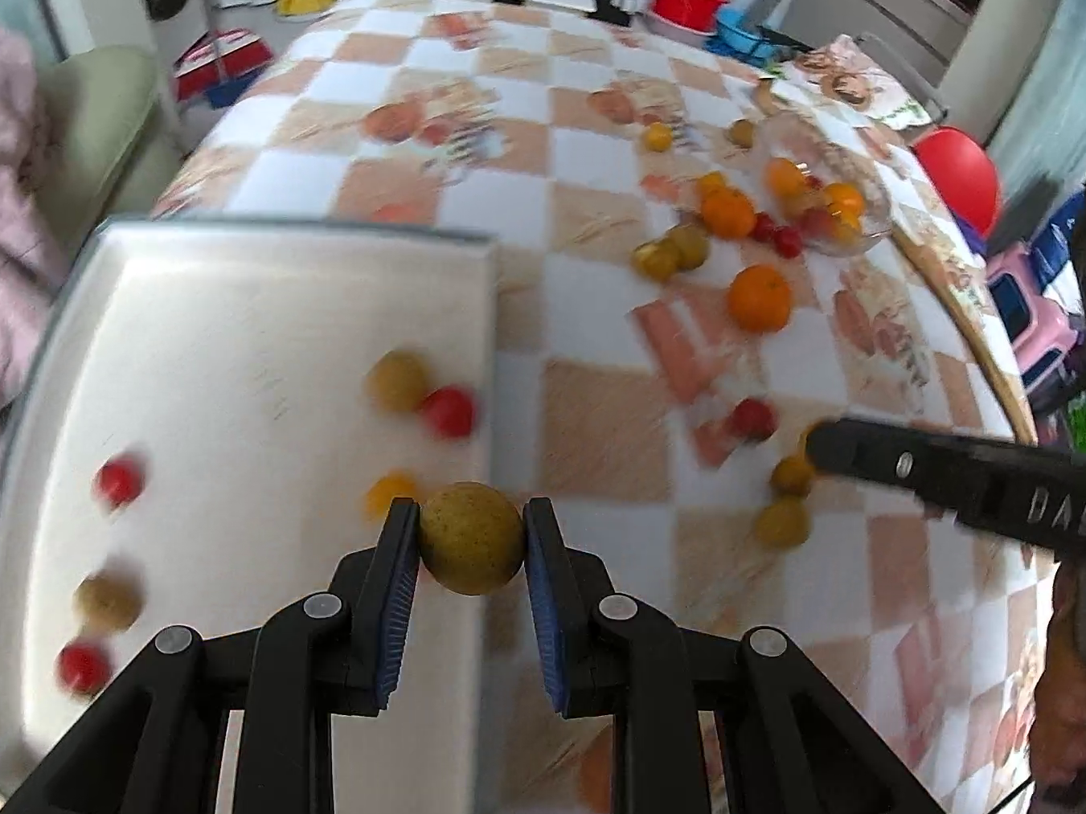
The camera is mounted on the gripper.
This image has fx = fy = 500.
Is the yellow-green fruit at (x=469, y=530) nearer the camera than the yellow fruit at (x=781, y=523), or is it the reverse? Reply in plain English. Of the yellow-green fruit at (x=469, y=530) and the yellow fruit at (x=781, y=523), the one in front from the camera's view is the yellow-green fruit.
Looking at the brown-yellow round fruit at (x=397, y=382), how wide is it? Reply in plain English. The width of the brown-yellow round fruit at (x=397, y=382) is 0.026 metres.
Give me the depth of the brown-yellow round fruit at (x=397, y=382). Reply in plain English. From the viewpoint of this photo, the brown-yellow round fruit at (x=397, y=382) is 0.192 metres away.
